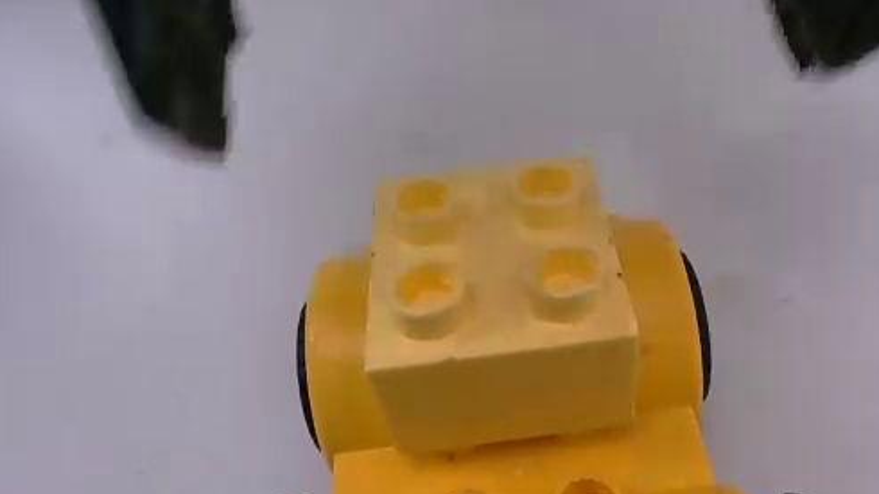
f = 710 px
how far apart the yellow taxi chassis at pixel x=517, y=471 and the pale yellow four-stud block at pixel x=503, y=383 roughly 15 millimeters
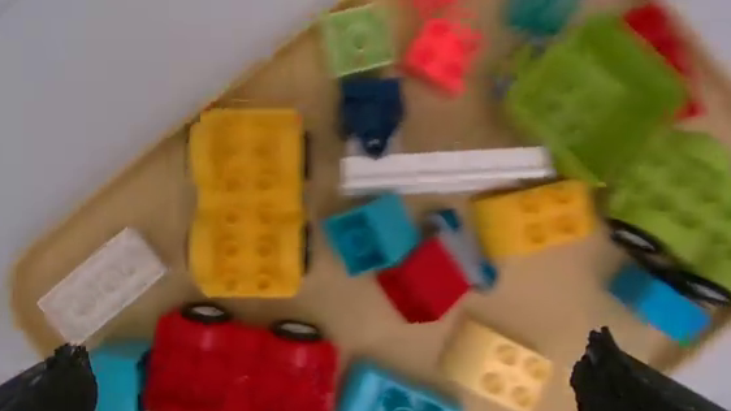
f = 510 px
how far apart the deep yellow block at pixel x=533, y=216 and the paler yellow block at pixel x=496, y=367 roughly 82 millimeters
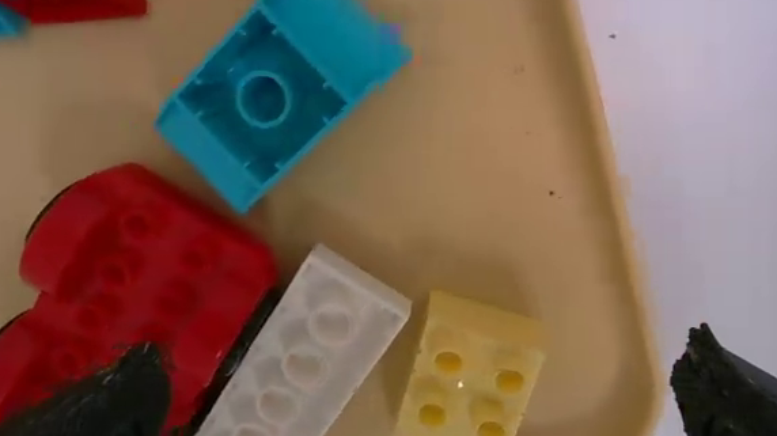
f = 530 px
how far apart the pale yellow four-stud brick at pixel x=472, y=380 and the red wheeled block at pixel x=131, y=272 roughly 95 millimeters
